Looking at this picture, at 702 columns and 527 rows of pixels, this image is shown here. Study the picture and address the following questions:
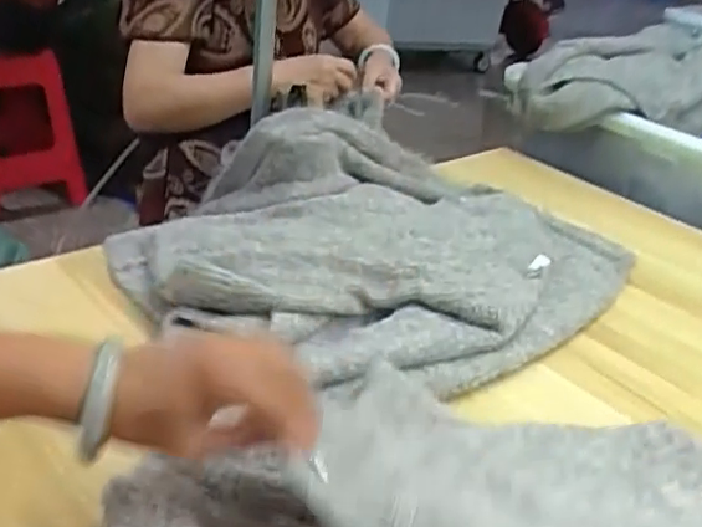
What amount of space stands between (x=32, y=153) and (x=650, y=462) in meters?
1.976

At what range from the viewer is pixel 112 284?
72.4 cm

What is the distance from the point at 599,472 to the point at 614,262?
0.387 m

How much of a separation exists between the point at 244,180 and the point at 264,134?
5.9 cm

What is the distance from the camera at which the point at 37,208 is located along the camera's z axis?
7.253ft

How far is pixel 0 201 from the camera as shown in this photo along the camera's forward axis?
214.0 centimetres

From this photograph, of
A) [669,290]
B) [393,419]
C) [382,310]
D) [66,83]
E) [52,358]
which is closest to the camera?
[52,358]

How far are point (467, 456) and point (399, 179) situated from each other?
19.10 inches

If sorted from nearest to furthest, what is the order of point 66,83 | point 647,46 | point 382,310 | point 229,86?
point 382,310 → point 229,86 → point 647,46 → point 66,83

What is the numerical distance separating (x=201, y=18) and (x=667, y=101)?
2.408ft

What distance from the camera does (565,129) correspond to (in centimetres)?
121.5

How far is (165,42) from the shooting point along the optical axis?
0.999 m

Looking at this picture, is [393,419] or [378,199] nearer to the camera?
[393,419]

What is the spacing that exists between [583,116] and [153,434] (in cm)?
97.2

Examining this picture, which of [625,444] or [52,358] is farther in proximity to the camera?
[625,444]

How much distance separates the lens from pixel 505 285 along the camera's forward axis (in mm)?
732

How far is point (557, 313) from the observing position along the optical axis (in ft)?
2.423

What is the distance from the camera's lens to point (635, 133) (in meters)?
1.084

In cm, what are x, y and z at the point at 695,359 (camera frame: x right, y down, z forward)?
(33.5, 9.4, 72.4)

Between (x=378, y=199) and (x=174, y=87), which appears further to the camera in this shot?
(x=174, y=87)

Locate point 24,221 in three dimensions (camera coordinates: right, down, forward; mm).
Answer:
(-964, -123, 2193)

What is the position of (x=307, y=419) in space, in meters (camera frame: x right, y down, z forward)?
(-0.024, 0.086, 0.412)

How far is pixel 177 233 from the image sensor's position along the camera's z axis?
2.469 feet
